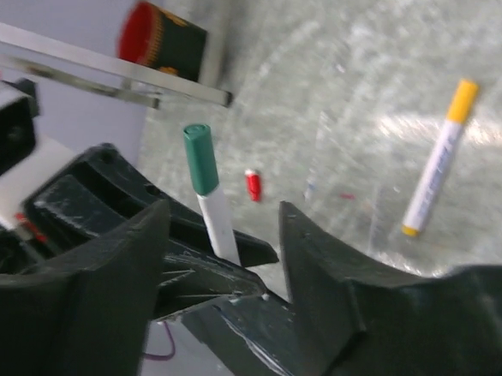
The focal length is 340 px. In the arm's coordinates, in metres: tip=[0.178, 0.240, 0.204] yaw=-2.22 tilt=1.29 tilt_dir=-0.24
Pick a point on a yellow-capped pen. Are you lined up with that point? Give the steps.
Yellow-capped pen: at (441, 158)
Spot straight below the gripper: (433, 222)
Error right in the image ≈ 0.014 m
Error up in the image ≈ 0.047 m
Image right, in the arm's axes = (cos(yaw), sin(yaw)) = (cos(-2.22), sin(-2.22)) = (-0.605, -0.797)
Image up, in the arm's axes = (-sin(yaw), cos(yaw)) = (0.797, -0.605)
Move = error right · image right + error up · image up = 0.014 · (-0.605, -0.797) + 0.047 · (0.797, -0.605) = (0.029, -0.040) m
New position = tip + move = (0.178, 0.240) + (0.029, -0.040) = (0.207, 0.200) m
Distance to move = √(0.029² + (-0.040)²) = 0.049 m
Lined up (within 0.02 m)? 0.049 ≥ 0.02, so no
